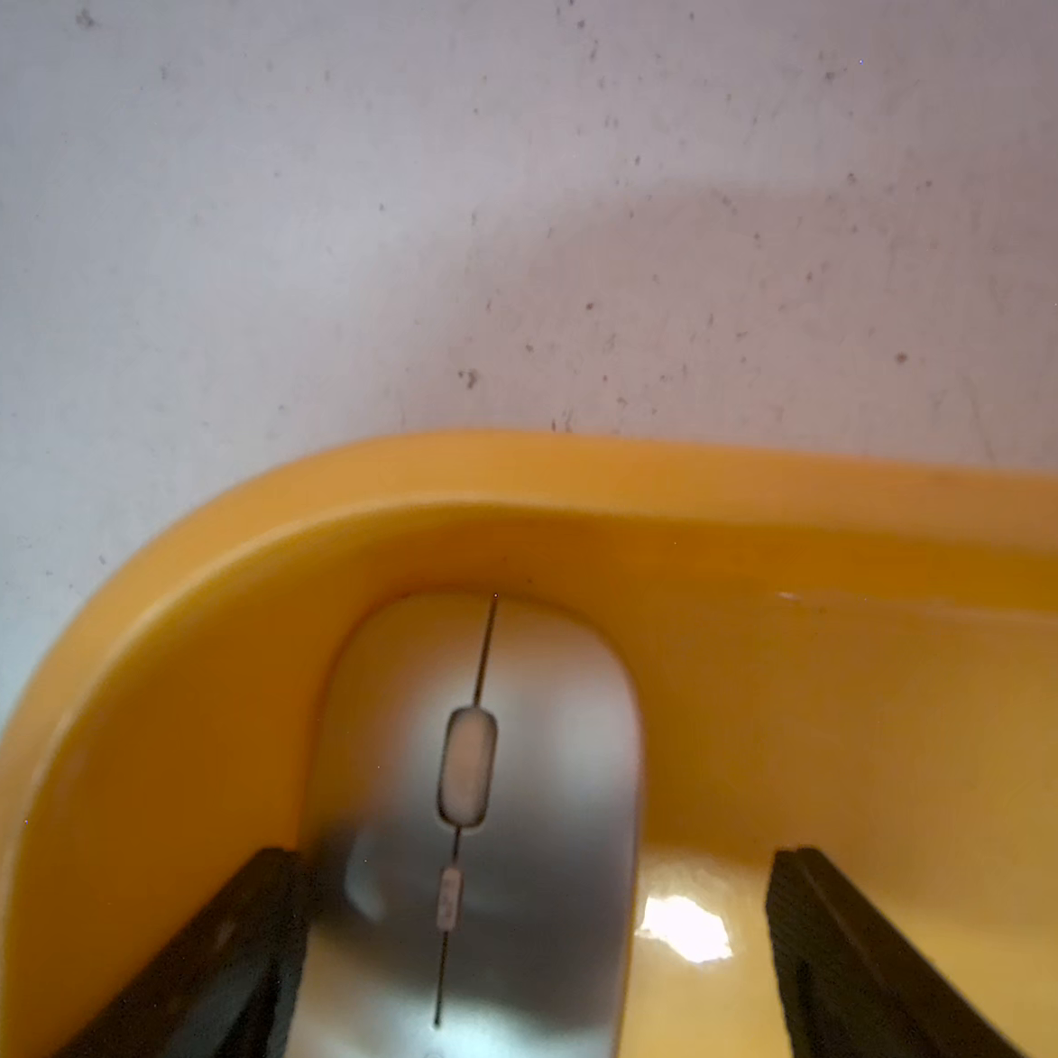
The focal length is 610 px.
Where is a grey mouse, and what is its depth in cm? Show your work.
Location: (468, 832)
Edge pixels: (300, 831), (635, 856)
Size in the image = √((635 - 300)² + (856 - 831)²) = 336 px
Physical size ≈ 5.6 cm
Depth = focal length × physical size / size in the image = 610 × 5.6 / 336 = 10.2 cm
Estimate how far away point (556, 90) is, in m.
0.11
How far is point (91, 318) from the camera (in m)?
0.12
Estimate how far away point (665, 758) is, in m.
0.12
